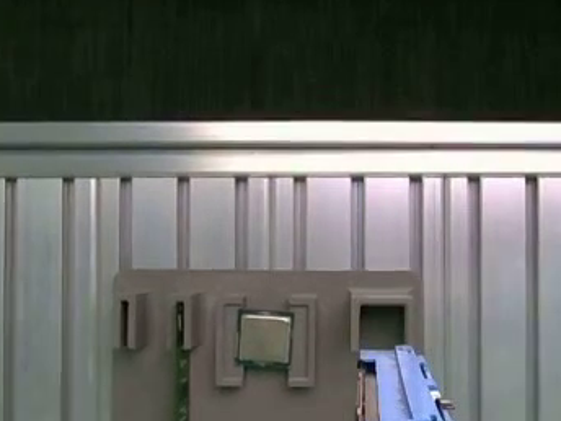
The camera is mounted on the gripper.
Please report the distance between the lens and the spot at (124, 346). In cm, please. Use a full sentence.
From the lens, the spot at (124, 346) is about 42.5 cm away.
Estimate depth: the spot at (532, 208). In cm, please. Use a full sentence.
The estimated depth of the spot at (532, 208) from the camera is 42.5 cm.
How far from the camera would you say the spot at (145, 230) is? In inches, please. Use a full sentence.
In this image, the depth of the spot at (145, 230) is roughly 17.9 in.
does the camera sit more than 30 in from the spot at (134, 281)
nope
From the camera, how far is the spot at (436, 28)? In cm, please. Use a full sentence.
The distance between the lens and the spot at (436, 28) is 125.4 cm.
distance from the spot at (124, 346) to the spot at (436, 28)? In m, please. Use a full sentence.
Going straight from the spot at (124, 346) to the spot at (436, 28) covers 1.025 m.
